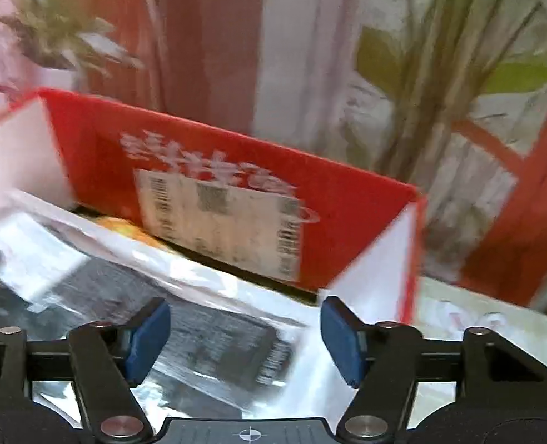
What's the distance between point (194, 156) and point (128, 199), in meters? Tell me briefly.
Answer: distance from point (194, 156) to point (128, 199) is roughly 0.086 m
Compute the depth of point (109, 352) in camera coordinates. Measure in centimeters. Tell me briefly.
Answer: The z-distance from the camera to point (109, 352) is 8.5 cm.
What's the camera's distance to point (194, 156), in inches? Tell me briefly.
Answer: The estimated depth of point (194, 156) from the camera is 11.0 in.
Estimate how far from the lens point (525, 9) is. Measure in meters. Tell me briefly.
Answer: Point (525, 9) sits 0.258 m from the camera.
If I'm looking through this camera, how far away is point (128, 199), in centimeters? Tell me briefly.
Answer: Point (128, 199) lies at roughly 32.8 cm from the camera.
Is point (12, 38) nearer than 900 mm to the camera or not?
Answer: yes
